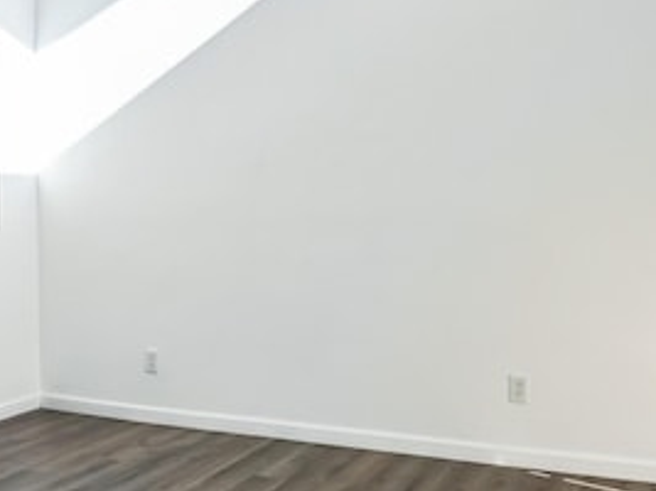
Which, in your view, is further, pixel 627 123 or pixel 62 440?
pixel 62 440

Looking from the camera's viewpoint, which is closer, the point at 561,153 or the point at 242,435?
the point at 561,153

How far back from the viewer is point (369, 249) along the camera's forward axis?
151 inches

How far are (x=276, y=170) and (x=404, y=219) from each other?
66cm

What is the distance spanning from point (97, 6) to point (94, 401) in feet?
6.81

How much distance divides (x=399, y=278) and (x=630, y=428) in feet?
3.60

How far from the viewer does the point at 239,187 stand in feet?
13.4

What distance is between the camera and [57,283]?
4553mm

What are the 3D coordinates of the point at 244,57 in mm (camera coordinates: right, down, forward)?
(-403, -905, 4019)

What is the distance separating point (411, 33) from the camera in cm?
369

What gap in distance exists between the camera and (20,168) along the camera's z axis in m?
4.48

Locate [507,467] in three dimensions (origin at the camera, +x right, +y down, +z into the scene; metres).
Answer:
(0.74, 0.91, 3.65)

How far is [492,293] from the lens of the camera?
3.65 metres

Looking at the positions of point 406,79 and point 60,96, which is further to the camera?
point 60,96

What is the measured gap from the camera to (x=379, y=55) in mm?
3752

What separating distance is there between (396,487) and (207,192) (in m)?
1.64

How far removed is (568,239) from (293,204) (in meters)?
1.24

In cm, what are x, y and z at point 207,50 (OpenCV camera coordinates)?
(-59, -96, 409)

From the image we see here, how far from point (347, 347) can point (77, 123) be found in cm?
187

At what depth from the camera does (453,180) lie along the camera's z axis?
145 inches

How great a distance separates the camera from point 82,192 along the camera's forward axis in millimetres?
4443
